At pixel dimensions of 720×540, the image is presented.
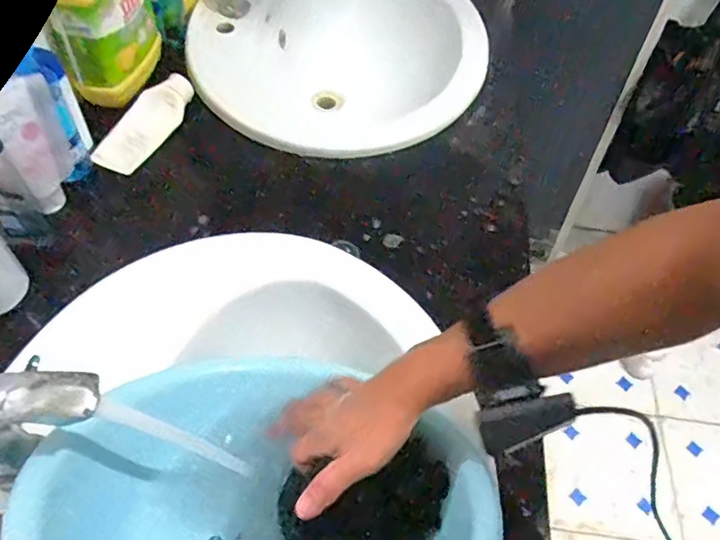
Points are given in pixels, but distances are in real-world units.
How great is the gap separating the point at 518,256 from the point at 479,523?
1.118 feet

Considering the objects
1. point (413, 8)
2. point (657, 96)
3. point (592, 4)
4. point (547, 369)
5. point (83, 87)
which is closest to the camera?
point (547, 369)

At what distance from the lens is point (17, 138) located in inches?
21.68

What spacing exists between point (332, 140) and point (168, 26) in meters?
0.333

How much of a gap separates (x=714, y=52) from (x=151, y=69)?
111.8cm

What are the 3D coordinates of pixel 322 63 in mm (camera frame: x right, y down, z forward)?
(-64, -345, 940)

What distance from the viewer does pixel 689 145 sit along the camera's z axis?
1.330m

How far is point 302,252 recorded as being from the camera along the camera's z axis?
2.036ft

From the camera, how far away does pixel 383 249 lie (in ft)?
2.139

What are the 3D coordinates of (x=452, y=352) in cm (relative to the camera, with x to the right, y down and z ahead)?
(6.7, 5.9, 40.2)

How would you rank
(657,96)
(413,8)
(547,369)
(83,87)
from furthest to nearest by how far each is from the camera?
1. (657,96)
2. (413,8)
3. (83,87)
4. (547,369)

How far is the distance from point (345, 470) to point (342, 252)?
0.264 m

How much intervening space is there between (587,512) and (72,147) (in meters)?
1.234

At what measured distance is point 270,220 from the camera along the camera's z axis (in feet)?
2.153

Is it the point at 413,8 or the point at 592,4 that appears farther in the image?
the point at 592,4

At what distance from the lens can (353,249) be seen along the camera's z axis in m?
0.651

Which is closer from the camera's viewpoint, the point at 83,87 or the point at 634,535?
the point at 83,87

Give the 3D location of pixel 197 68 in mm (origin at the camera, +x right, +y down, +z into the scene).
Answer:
(-264, -326, 910)

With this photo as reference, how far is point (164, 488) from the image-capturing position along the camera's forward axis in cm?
50.1

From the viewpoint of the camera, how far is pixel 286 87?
951mm

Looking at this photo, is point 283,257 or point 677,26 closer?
point 283,257

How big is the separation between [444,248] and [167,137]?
37.3cm

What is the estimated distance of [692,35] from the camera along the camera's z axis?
1167 millimetres
